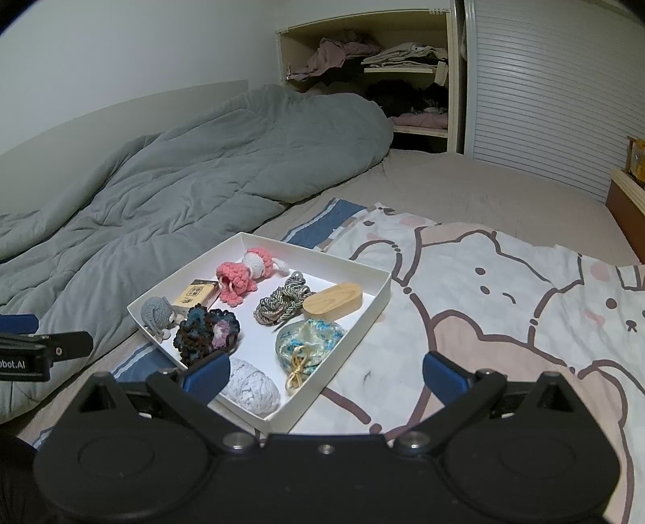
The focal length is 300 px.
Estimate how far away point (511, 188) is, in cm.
77.6
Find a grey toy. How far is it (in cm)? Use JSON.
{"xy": [158, 315], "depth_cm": 39.0}
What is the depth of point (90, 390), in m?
0.063
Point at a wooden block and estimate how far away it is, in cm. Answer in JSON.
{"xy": [333, 307], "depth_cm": 40.1}
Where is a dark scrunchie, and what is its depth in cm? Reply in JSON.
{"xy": [208, 335], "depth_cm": 34.6}
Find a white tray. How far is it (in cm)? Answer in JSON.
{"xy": [351, 335], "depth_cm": 34.5}
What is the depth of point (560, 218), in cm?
61.8
